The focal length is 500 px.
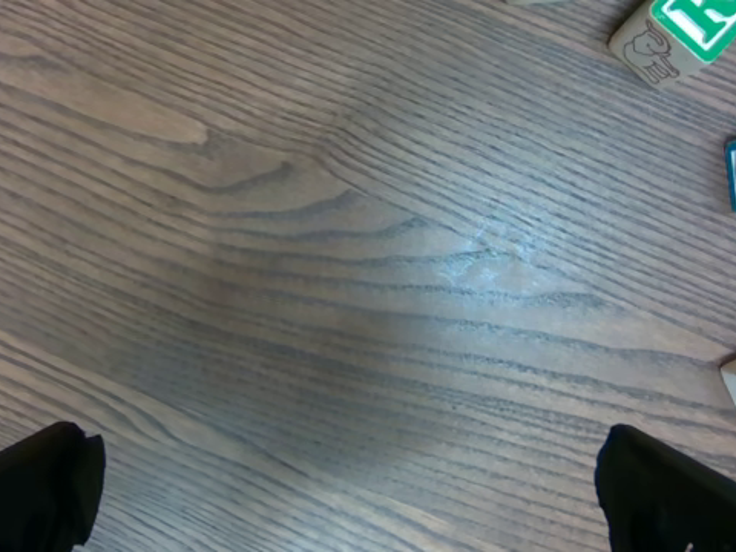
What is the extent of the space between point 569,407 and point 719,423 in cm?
6.5

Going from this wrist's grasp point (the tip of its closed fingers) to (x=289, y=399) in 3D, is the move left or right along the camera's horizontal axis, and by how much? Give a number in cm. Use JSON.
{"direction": "left", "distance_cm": 2.8}

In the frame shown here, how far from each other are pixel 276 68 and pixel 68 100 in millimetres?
95

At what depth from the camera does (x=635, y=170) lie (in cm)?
22.1

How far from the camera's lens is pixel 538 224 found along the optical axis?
22.0cm

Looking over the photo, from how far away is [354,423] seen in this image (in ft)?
0.731

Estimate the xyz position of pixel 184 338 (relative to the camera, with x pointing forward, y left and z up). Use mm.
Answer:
(219, 83, -28)

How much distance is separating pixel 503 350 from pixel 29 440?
0.604 feet

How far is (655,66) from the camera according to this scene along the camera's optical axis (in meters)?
0.206

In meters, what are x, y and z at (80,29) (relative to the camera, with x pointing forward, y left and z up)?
(0.211, 0.128, 0.110)

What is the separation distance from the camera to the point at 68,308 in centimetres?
21.7

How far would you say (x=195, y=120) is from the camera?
0.214 m

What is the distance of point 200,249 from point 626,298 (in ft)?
0.615

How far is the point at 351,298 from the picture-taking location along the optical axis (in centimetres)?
22.0

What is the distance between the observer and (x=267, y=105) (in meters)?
0.215

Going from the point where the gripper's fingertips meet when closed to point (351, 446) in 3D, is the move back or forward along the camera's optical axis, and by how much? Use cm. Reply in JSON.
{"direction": "forward", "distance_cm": 12.8}

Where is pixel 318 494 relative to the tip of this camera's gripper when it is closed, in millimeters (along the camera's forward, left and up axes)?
(129, 15, -65)

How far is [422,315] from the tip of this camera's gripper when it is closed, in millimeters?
131

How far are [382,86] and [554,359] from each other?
0.140m

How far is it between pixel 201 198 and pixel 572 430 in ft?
0.634

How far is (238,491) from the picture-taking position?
0.731ft

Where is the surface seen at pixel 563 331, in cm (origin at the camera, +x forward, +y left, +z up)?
(22.3, -8.5, -2.4)
